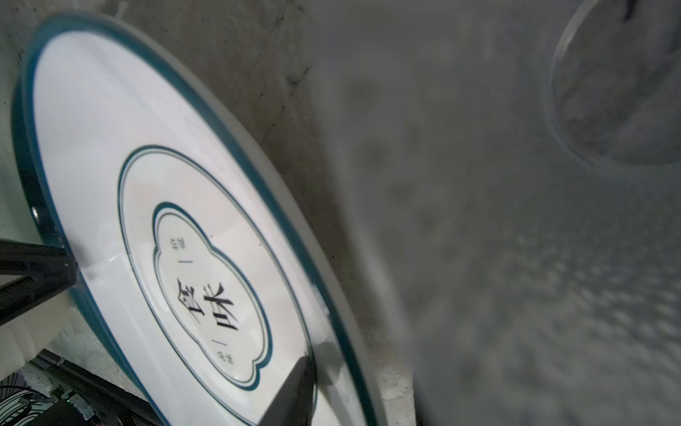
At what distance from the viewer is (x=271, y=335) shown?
0.121 m

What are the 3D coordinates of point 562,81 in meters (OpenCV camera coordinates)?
(0.055, -0.030, 0.064)

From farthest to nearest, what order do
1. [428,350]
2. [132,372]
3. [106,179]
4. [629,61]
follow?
[132,372]
[106,179]
[428,350]
[629,61]

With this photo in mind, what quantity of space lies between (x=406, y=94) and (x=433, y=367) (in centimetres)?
9.5

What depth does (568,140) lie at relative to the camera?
0.067 meters

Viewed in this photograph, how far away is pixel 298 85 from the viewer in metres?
0.099

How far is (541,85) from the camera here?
0.218ft

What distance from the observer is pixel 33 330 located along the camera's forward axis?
0.802 ft

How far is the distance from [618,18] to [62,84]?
171mm

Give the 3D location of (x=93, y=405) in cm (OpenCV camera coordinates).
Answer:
(-29.0, 21.2, 35.3)

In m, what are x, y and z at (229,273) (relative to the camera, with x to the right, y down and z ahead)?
(-0.045, 0.023, 0.120)

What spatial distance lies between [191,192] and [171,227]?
0.030 m

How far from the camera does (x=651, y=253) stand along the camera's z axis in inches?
2.61

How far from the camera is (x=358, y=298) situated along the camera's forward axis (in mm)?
119

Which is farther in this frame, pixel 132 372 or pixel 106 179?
pixel 132 372

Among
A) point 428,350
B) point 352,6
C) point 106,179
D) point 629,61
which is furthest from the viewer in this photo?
point 106,179

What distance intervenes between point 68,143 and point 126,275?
0.074 metres

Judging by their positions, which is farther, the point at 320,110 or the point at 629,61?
the point at 320,110

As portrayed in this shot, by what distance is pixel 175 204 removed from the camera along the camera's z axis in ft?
0.396

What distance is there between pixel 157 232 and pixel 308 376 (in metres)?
0.101

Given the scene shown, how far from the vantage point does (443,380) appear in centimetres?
10.5

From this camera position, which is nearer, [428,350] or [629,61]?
[629,61]

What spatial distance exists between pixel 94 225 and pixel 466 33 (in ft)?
0.642
